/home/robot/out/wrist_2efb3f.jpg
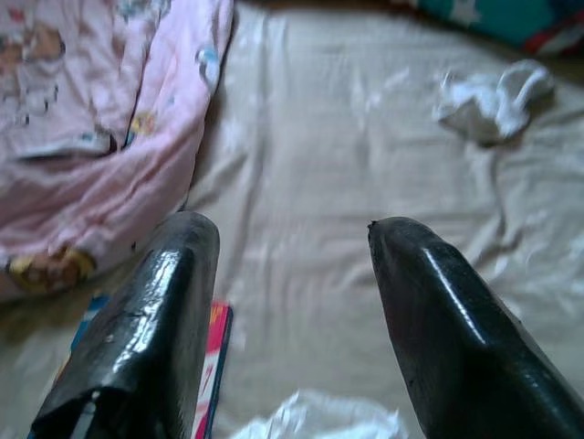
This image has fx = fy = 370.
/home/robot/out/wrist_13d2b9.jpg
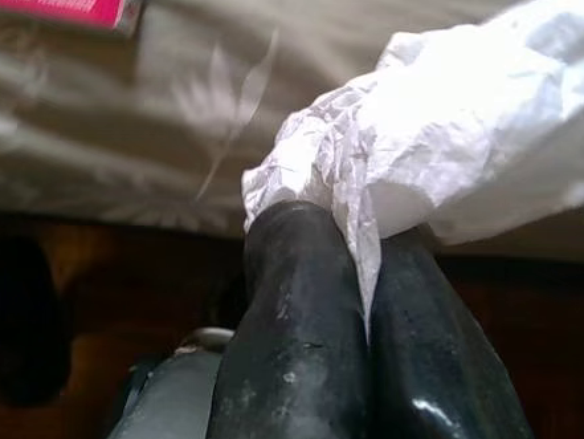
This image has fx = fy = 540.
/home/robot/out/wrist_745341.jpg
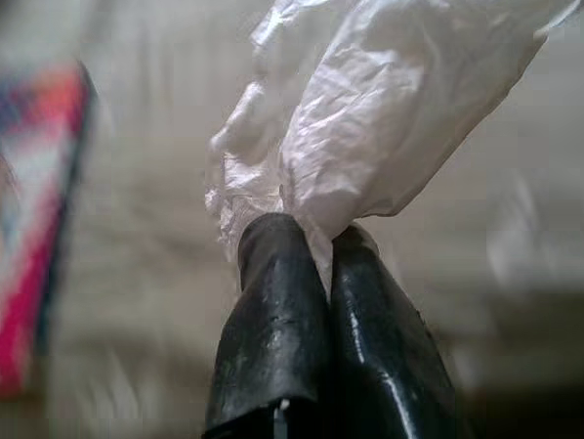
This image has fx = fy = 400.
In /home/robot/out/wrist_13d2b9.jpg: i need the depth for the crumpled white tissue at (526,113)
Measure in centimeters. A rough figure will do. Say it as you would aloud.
eight centimetres

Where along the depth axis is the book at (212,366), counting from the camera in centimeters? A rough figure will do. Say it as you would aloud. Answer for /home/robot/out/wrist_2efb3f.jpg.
thirty-four centimetres

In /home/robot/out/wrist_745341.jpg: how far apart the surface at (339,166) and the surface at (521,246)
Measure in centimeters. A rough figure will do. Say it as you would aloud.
twenty-one centimetres

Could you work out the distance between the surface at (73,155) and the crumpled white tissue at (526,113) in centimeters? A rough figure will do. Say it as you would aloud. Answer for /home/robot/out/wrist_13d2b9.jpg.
twenty-three centimetres

